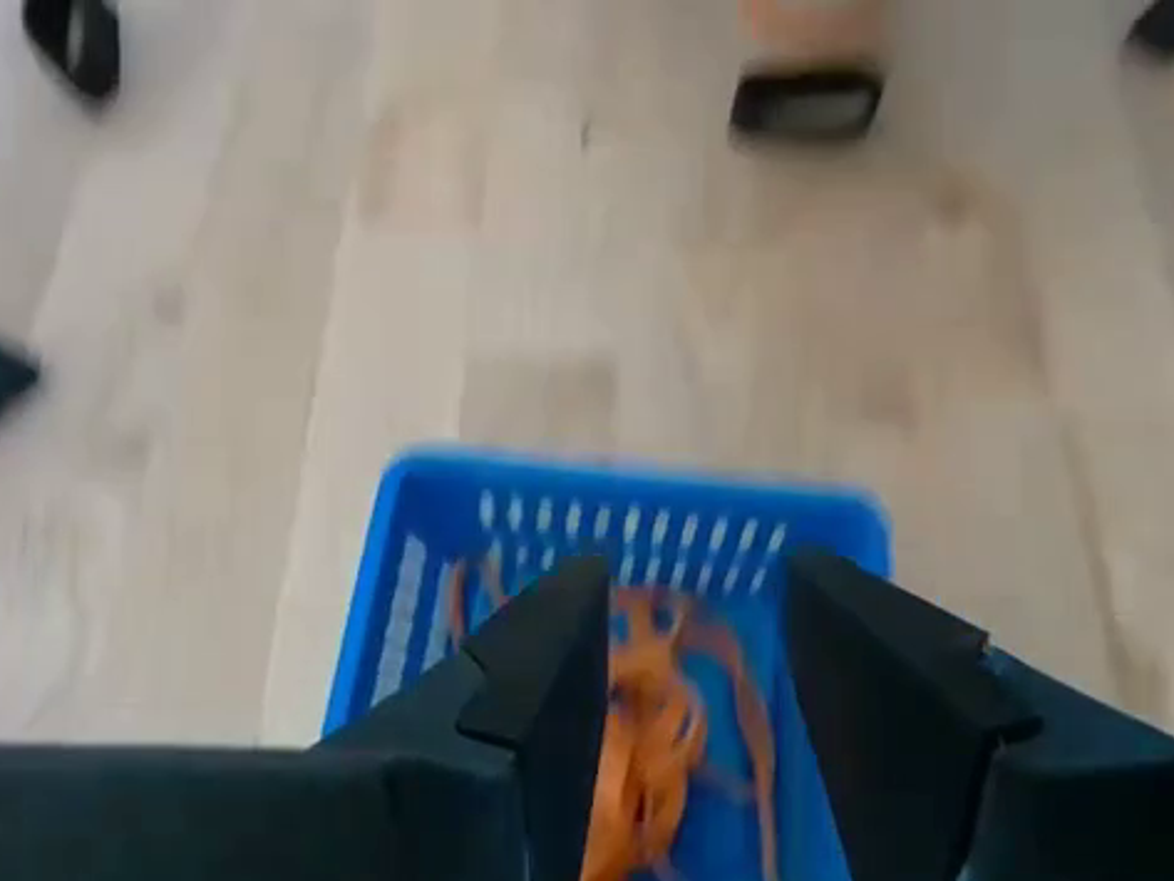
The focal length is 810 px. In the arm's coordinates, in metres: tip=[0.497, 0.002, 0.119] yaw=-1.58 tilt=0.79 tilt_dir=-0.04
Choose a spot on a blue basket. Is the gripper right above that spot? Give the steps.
Blue basket: pixel (693, 534)
Where the gripper would land: (654, 706)
Offset right in the picture ~ 0.008 m
Offset up in the picture ~ 0.037 m
Picture right, in the arm's axes = (cos(yaw), sin(yaw)) = (cos(-1.58), sin(-1.58)) = (-0.009, -1.000)
Picture up, in the arm's axes = (-sin(yaw), cos(yaw)) = (1.000, -0.009)
Move = offset right * picture right + offset up * picture up = 0.008 * (-0.009, -1.000) + 0.037 * (1.000, -0.009) = (0.037, -0.008) m
Target = tip + move = (0.497, 0.002) + (0.037, -0.008) = (0.534, -0.006) m
Distance to move = sqrt(0.037**2 + (-0.008)**2) = 0.038 m
Lined up (within 0.02 m)? 0.038 >= 0.02, so no
